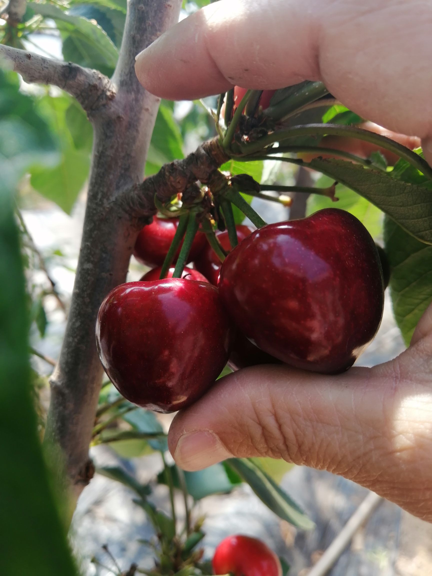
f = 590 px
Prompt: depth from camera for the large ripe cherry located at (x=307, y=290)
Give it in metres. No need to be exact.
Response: roughly 0.10 metres

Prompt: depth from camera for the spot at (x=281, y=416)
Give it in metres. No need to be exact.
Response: roughly 0.11 metres

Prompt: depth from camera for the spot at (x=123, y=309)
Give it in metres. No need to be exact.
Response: roughly 0.11 metres

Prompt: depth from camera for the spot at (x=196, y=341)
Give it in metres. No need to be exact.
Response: roughly 0.11 metres

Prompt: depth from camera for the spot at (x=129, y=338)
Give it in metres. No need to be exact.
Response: roughly 0.10 metres

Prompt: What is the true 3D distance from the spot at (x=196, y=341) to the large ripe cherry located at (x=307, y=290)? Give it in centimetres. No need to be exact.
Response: roughly 2 centimetres

